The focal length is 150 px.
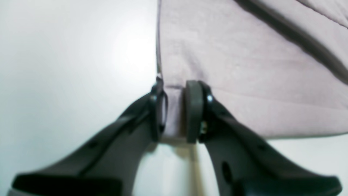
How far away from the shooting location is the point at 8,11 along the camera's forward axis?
0.098m

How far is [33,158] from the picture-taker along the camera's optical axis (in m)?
0.089

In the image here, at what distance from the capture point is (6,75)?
0.299ft

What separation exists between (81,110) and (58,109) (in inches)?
0.55

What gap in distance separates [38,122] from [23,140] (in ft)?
0.043

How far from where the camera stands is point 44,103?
9.5 centimetres

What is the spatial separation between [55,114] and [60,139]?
17 mm

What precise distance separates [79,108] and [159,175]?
72mm

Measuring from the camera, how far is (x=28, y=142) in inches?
3.52

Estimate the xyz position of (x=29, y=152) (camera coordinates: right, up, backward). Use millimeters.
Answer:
(-90, -33, -89)

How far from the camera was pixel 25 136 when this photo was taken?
8.9 cm

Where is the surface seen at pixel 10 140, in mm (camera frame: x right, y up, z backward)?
(-101, -25, -87)

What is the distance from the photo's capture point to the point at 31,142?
0.090m

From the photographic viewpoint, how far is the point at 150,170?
0.106 meters

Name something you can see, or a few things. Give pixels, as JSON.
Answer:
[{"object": "t-shirt", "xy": [244, 68]}, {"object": "table", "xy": [67, 68]}]
